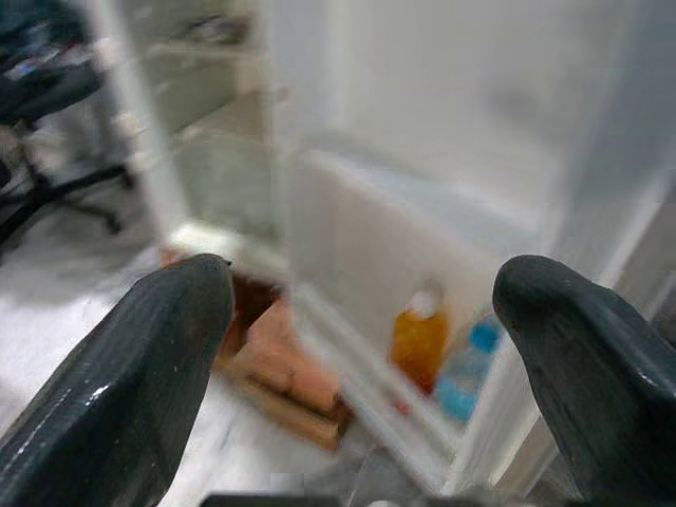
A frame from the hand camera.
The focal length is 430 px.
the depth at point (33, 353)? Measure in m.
I'd estimate 1.018 m.
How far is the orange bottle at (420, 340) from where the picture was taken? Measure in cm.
Roughly 51.5 cm.
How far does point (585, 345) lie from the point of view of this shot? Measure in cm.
Depth: 7.1 cm.
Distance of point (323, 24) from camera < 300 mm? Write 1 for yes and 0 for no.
0
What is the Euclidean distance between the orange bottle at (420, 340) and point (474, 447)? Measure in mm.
It comes to 127 mm.
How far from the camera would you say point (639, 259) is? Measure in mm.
Somewhere near 304 mm.
